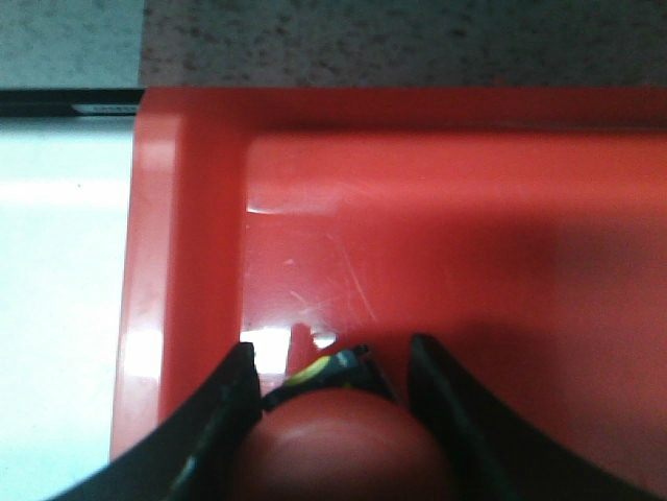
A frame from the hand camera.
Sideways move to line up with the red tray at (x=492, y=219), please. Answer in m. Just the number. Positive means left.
-0.047
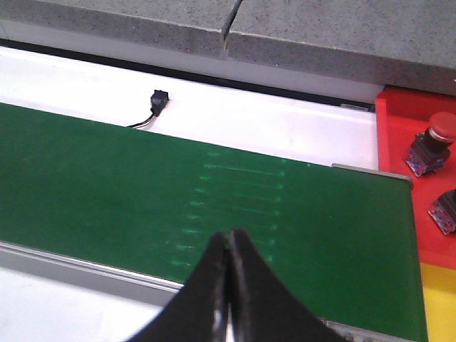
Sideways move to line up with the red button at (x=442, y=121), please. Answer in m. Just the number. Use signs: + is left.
-0.229
